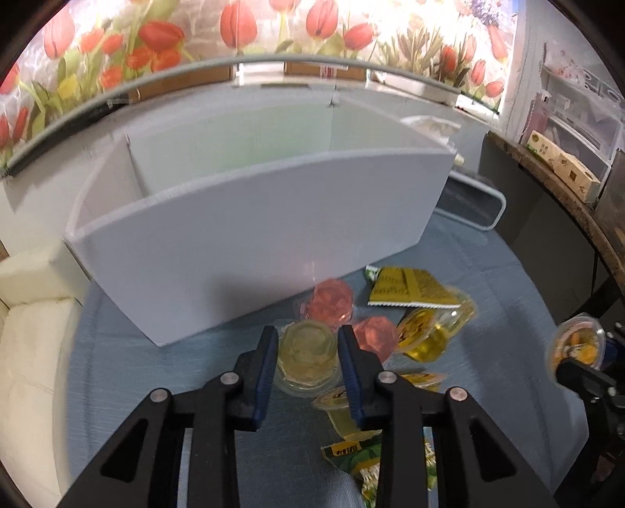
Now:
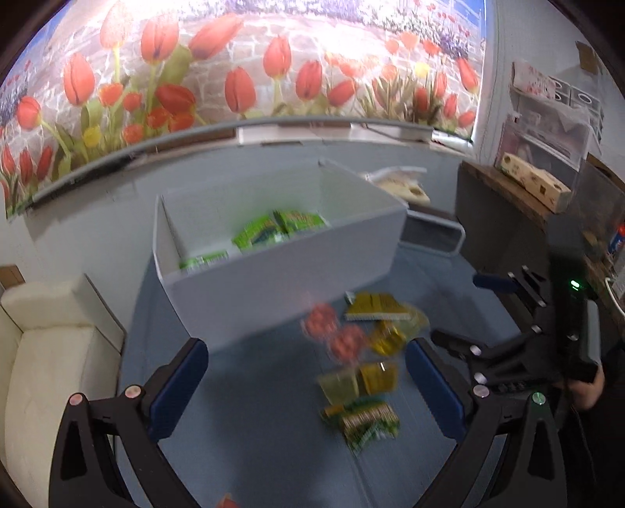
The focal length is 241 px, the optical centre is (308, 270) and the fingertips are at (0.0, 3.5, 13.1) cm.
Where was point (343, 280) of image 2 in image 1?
[364, 246]
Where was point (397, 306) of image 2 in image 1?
[439, 288]
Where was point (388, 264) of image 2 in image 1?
[421, 231]
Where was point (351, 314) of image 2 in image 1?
[375, 296]
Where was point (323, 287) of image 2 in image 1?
[334, 253]
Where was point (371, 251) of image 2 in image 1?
[406, 206]
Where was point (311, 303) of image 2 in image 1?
[314, 275]
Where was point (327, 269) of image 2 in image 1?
[344, 225]
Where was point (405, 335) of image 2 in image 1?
[448, 331]
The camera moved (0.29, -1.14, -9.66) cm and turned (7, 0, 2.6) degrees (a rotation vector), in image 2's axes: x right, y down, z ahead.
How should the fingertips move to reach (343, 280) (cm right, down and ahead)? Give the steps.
In image 1: (364, 246)
Lens distortion: small
Corrected for the turn = (364, 246) rotated by (-7, 0, -2.6) degrees = (363, 273)
Shift in x = 363 - 343 = 20 px
Pixels from centre = 363 - 308 = 55 px
Depth = (focal length * move right - pixels from centre * move ahead) / shift = (241 * 0.29 - 55 * (-9.66)) / 20 = (69.89 - (-531.3)) / 20 = 601.19 / 20 = 30.1 cm
Right of the camera = (x - centre x) * depth / focal length = (343 - 308) * 30.1 / 241 = 4.4 cm
Down from the camera = (y - centre y) * depth / focal length = (280 - 270) * 30.1 / 241 = 1.2 cm
From the fingertips = (right, down, depth) - fingertips = (4.4, 1.2, 30.1) - (0.0, 3.5, 13.1) = (4.4, -2.3, 17.0) cm
Between the fingers? no
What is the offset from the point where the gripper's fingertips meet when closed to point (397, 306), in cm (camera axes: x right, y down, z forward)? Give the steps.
In image 1: (439, 288)
Lens distortion: too large to triangulate
Estimated depth: about 26.3 cm
Right of the camera: about 10.3 cm
Down from the camera: about 4.2 cm
From the fingertips = (right, down, depth) - fingertips = (10.3, 4.2, 26.3) - (0.0, 3.5, 13.1) = (10.3, 0.7, 13.2) cm
Between the fingers? no
